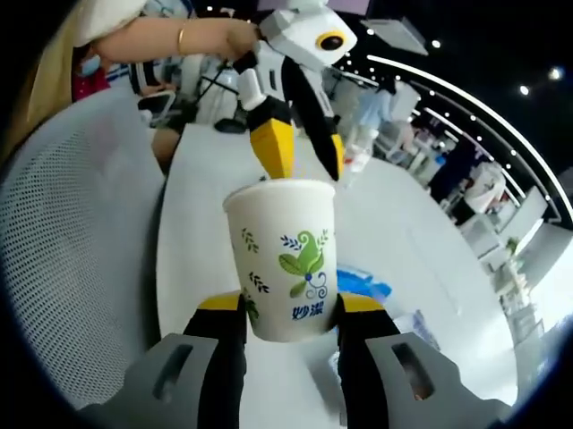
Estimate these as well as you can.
**Along the viewing direction, how far away is the spot at (x=196, y=243)? Measure in centimetres. Answer in JSON.**
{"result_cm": 22.7}

**how far the spot at (x=171, y=279) from the spot at (x=397, y=321)
Measure in centimetres. Answer in JSON.**
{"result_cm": 31.7}

**How far away from the viewer does the spot at (x=397, y=321) sit? Measure in centimetres. Answer in JSON.**
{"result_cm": 21.8}

